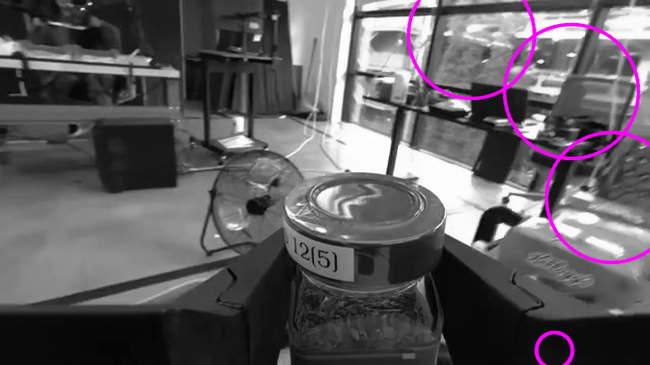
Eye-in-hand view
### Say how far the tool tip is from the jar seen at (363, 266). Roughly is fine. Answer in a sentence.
I'd put it at 0.03 m.

